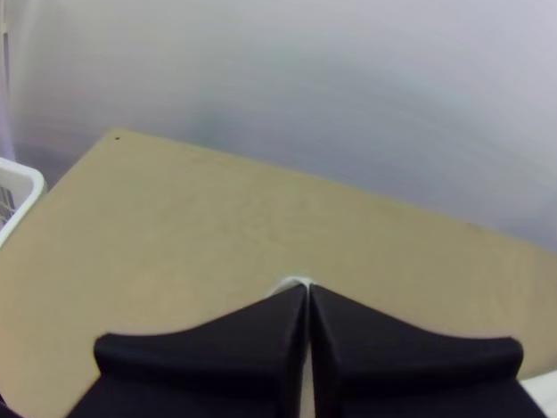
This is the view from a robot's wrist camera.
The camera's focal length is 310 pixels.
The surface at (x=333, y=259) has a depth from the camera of 32.4 centimetres.
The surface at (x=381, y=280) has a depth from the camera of 31.5 centimetres.
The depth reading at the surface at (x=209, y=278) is 27.5 centimetres.
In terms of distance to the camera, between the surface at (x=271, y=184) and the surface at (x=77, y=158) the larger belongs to the surface at (x=77, y=158).
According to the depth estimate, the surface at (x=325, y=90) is 43.4 centimetres from the camera.
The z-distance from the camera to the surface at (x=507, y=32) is 31.3 centimetres.
